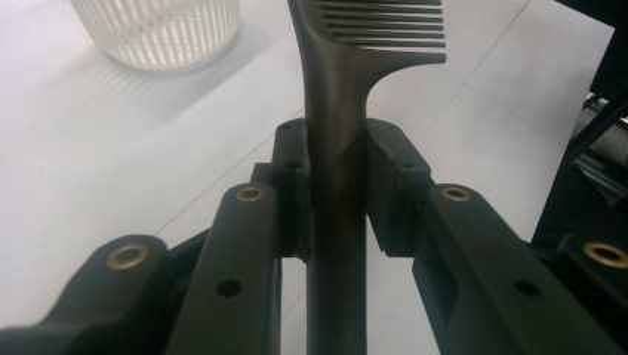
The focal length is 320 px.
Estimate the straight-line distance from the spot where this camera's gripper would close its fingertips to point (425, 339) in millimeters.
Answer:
147

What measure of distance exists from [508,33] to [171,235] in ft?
1.374

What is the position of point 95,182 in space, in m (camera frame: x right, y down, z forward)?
(-0.144, 0.003, 0.210)

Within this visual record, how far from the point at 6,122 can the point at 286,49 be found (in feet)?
0.718

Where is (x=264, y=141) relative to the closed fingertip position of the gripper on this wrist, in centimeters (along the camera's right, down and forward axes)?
(-4.3, -2.3, 13.8)

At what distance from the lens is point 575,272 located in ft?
0.204

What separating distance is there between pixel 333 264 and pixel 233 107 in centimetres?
19.4

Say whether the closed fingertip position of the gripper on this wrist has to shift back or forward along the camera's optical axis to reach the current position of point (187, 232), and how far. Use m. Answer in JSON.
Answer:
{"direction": "forward", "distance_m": 0.095}

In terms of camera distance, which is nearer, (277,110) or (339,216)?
(339,216)

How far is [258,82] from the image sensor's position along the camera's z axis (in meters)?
0.275

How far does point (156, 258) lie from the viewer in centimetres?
6.1

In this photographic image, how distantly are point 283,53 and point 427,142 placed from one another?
0.499 ft

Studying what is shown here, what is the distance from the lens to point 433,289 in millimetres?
74

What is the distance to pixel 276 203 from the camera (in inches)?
2.98

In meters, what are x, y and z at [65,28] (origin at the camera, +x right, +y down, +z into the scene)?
(-0.212, -0.127, 0.272)

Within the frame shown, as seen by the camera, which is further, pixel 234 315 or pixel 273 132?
pixel 273 132

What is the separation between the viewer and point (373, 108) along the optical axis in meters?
0.280

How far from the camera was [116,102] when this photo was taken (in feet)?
0.796

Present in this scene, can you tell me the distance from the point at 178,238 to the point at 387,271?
0.135 meters

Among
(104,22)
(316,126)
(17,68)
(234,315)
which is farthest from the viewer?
(17,68)

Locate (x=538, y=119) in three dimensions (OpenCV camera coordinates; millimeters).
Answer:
(216, -57, 308)

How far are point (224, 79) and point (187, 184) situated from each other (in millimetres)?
102

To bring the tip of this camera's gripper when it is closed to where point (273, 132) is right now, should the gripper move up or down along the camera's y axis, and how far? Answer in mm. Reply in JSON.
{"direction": "up", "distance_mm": 31}

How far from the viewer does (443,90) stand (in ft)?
1.004

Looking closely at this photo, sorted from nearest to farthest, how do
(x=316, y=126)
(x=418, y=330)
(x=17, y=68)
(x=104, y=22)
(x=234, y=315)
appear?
(x=234, y=315)
(x=316, y=126)
(x=418, y=330)
(x=104, y=22)
(x=17, y=68)

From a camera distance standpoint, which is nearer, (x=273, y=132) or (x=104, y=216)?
(x=104, y=216)

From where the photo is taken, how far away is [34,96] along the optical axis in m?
0.234
